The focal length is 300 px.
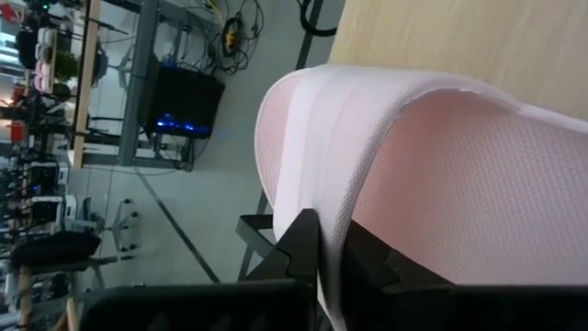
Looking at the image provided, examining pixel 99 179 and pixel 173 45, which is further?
pixel 99 179

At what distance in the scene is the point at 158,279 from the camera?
114.24 inches

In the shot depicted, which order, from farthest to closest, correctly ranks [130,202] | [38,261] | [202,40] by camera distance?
[130,202] → [38,261] → [202,40]

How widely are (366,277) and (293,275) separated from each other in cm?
1.7

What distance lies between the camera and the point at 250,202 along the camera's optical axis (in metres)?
1.941

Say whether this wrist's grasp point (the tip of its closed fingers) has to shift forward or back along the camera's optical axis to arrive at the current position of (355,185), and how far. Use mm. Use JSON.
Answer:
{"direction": "back", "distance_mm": 24}

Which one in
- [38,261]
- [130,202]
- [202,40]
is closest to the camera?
[202,40]

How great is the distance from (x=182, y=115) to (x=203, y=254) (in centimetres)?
108.1

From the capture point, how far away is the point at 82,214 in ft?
11.043

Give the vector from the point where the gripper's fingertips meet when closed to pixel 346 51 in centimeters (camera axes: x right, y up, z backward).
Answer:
(2.0, 9.0, -6.9)

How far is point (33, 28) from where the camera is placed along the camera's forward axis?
206.7 centimetres

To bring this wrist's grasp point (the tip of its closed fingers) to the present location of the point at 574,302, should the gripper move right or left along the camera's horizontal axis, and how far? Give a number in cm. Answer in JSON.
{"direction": "right", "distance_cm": 2.2}

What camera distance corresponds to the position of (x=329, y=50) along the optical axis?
1506 mm

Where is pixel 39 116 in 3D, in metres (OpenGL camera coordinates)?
(-1.837, 0.372, -2.100)

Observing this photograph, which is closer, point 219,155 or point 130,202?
point 219,155

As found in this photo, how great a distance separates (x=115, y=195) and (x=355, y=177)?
4.618 m

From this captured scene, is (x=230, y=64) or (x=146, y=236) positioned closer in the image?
(x=230, y=64)

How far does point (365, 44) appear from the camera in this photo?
0.553 feet

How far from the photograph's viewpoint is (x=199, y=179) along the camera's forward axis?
244.1 cm

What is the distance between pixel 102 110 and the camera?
100.43 inches

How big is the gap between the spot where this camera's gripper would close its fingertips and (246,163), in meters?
1.906

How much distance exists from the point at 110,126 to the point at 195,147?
0.740m

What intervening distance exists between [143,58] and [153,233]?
1820mm

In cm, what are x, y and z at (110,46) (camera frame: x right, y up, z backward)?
(-144.3, 94.8, -228.8)

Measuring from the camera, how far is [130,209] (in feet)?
11.533

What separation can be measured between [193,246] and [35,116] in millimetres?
1470

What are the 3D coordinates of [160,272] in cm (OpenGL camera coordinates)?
(-132.5, -101.3, -287.8)
